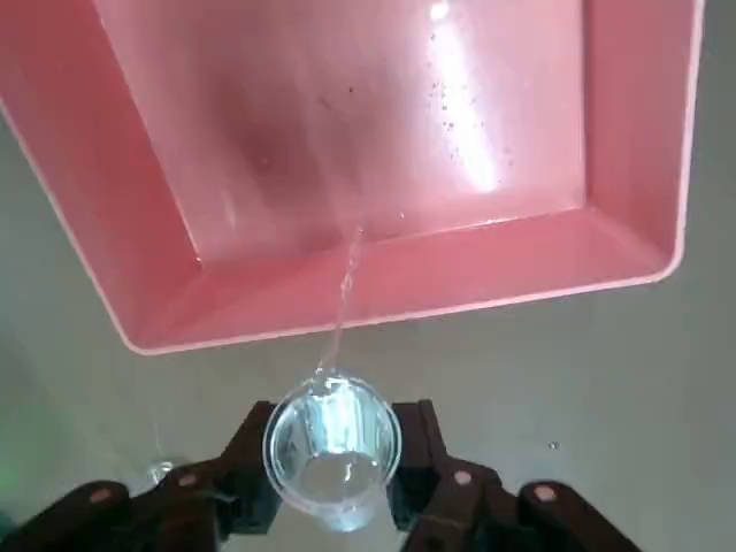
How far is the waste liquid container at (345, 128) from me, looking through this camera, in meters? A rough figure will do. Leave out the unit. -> 0.30
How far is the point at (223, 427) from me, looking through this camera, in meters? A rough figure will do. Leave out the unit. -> 0.44
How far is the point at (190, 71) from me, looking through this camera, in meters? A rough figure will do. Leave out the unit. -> 0.29
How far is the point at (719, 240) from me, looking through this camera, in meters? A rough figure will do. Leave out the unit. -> 0.32
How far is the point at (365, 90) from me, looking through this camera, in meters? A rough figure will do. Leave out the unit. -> 0.29
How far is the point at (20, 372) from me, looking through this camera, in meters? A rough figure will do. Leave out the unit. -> 0.43
